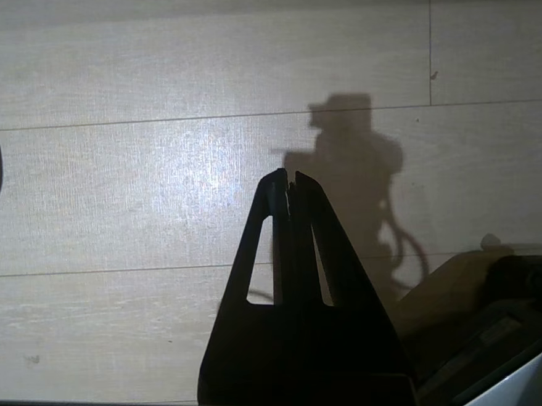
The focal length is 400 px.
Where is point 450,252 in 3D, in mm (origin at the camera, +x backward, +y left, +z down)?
(-563, -247, 68)

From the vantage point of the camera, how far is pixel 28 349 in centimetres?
56.2

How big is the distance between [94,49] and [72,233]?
247 mm

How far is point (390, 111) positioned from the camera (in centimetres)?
53.3

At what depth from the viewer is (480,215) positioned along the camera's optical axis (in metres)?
0.56

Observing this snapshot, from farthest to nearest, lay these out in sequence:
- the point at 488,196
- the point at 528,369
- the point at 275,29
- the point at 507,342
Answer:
the point at 488,196
the point at 275,29
the point at 507,342
the point at 528,369

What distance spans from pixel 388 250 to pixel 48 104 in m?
0.50

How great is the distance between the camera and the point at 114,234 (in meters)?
0.54

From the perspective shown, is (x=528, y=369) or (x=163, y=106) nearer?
(x=528, y=369)

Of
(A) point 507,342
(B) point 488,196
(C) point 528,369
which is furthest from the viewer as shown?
(B) point 488,196

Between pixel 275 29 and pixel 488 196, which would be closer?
pixel 275 29

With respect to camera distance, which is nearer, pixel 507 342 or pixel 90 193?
pixel 507 342

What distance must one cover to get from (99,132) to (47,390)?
387 mm

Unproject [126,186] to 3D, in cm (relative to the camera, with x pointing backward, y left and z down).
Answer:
(-53.4, 19.5, -2.3)

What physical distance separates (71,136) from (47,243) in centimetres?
15.3

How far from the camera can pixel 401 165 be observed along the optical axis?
0.54 m

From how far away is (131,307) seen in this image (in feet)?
1.83

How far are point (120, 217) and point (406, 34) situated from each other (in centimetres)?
44.7

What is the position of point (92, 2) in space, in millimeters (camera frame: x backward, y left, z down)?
(-500, 228, -257)

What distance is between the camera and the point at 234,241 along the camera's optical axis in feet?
1.80

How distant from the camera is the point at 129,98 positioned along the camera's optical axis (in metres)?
0.52

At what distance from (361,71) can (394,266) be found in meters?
0.27

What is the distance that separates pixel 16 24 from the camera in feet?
1.64
